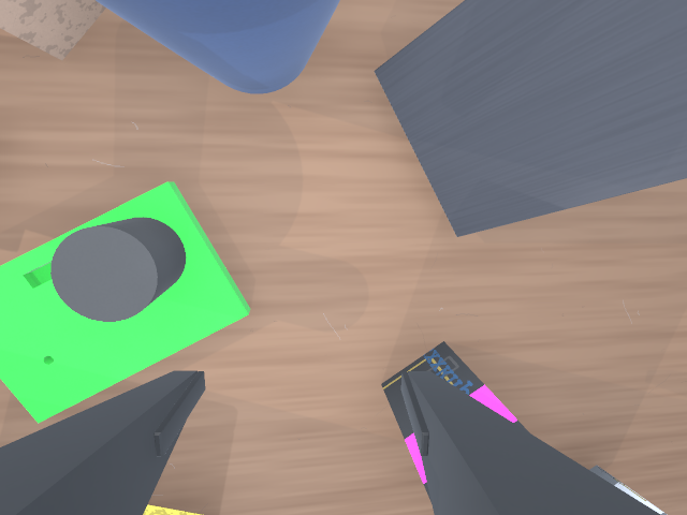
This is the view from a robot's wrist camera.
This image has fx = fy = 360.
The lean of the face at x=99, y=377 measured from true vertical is 90 degrees.
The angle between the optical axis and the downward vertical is 14 degrees.
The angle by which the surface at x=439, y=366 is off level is 90 degrees.
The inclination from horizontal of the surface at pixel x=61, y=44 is 90 degrees.
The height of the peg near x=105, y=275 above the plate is 3 centimeters.
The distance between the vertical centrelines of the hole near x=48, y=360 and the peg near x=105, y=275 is 6 centimeters.
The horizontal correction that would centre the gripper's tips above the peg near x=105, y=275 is 7 centimeters.
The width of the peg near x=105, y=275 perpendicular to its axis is 3 centimeters.
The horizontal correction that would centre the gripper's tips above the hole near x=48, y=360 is 11 centimeters.
